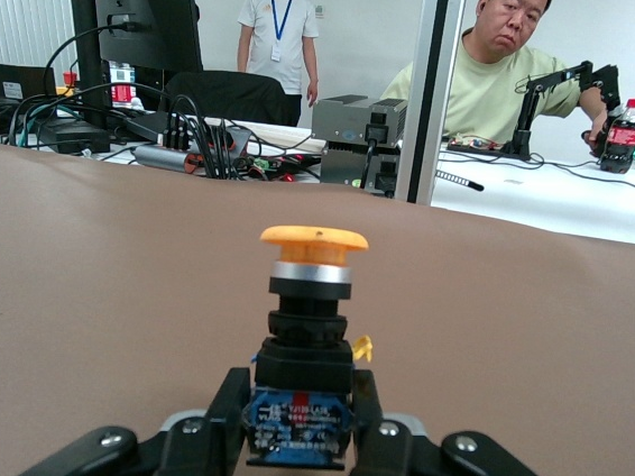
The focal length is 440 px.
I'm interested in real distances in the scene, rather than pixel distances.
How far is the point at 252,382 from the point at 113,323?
0.10 m

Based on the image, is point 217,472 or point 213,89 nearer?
point 217,472

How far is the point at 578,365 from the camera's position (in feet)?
0.81

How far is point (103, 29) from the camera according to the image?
84.6 centimetres

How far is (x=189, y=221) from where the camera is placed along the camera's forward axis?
16.94 inches

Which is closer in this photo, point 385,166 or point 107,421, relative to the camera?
point 107,421

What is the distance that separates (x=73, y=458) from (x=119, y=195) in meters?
0.44

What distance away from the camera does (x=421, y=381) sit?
0.739 ft

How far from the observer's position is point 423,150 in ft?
1.51

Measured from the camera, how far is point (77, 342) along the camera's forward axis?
0.24 meters

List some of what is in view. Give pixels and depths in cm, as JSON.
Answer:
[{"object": "cap", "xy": [312, 238], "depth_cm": 13.5}]

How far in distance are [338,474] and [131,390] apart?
10.5 centimetres

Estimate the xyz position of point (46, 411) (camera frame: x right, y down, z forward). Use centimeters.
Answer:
(-11.9, 7.6, 19.0)

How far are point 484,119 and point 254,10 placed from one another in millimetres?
1497

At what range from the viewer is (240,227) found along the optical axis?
0.43 metres

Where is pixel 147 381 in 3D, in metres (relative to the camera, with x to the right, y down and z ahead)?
(-0.083, 0.070, 0.212)

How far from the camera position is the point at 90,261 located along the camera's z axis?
1.096 ft

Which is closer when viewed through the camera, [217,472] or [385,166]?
[217,472]
